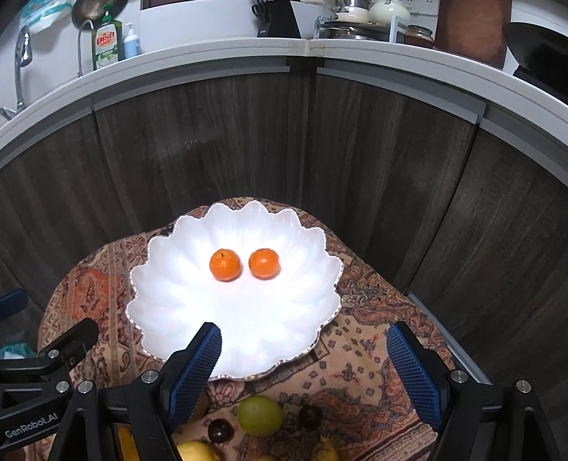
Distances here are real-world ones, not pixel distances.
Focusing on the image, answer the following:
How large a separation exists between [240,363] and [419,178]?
1.137 feet

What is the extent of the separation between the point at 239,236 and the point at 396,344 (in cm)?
34.2

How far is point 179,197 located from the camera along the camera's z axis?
527 millimetres

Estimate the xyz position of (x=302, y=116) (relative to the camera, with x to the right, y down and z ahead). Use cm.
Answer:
(3.9, -26.9, 54.7)

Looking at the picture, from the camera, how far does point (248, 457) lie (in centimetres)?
18.4

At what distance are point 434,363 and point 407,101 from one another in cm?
34.4

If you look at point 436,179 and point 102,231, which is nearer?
point 436,179

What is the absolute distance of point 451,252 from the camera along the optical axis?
0.30 m

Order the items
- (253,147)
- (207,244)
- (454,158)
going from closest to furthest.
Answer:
(454,158)
(207,244)
(253,147)

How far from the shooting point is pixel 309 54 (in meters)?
0.42

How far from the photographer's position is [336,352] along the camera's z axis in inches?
11.03

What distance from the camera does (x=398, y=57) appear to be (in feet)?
0.85

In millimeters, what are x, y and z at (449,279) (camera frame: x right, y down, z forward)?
(251, 70, 318)

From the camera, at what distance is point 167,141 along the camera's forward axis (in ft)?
1.45

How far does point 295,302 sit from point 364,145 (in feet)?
0.94

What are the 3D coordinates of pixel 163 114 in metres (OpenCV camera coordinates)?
(-0.230, -0.225, 0.405)

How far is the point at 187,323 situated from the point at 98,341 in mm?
160

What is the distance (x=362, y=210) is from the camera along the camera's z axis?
463mm

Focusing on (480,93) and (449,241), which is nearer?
(480,93)

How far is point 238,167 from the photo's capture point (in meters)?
0.56

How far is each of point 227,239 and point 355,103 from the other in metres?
0.32

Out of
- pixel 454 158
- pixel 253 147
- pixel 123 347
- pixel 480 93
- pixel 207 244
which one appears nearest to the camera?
pixel 480 93

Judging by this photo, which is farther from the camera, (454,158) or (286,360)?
(454,158)
